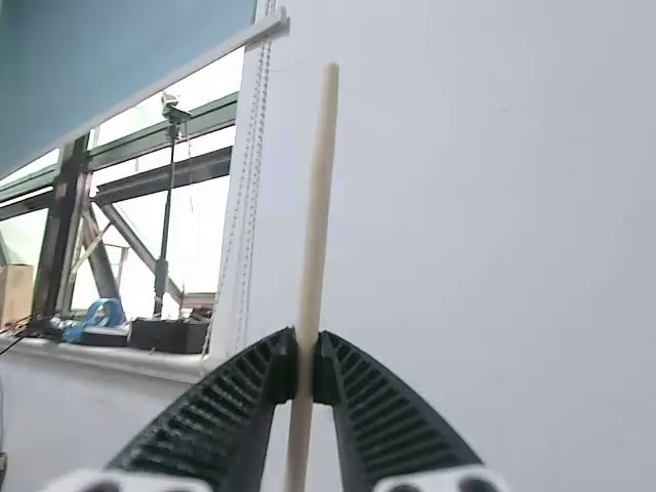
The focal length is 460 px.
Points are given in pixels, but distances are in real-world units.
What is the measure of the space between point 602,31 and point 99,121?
113.3 centimetres

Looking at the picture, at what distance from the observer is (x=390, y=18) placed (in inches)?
26.59

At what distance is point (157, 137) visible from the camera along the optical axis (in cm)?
121.4

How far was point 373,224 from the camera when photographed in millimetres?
620

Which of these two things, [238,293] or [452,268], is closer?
[452,268]

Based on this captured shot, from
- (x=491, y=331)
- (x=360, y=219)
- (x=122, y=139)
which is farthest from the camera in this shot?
(x=122, y=139)

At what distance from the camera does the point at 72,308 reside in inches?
53.14

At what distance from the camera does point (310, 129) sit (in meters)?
0.709

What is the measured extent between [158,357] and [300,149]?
1.416 ft

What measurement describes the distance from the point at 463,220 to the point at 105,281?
1068mm

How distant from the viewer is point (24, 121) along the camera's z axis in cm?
153.0

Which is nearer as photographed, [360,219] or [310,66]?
[360,219]

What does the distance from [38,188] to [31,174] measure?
95 millimetres

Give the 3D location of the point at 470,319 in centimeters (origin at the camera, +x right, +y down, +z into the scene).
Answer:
(14.9, 8.1, 51.8)

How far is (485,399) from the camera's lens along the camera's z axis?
492 millimetres

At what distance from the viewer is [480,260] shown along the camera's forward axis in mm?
528

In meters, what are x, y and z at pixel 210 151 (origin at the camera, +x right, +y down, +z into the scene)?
(-0.294, -0.221, 1.069)

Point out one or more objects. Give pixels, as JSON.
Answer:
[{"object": "single wooden chopstick", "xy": [317, 205]}]
